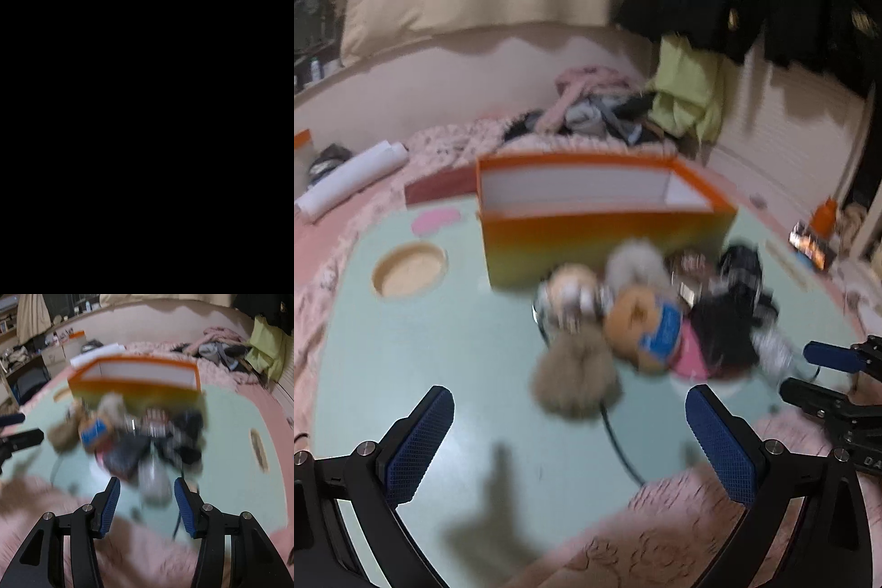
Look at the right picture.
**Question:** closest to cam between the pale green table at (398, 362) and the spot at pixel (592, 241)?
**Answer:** The pale green table at (398, 362)

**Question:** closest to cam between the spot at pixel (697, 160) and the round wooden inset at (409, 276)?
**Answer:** The round wooden inset at (409, 276)

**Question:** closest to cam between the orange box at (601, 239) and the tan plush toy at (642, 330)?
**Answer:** The tan plush toy

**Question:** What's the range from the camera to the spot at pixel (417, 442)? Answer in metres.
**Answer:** Around 0.070 metres

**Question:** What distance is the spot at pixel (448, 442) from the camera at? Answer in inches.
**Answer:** Around 5.9 inches

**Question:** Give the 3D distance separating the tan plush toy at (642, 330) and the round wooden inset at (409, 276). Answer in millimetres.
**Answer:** Around 231 millimetres

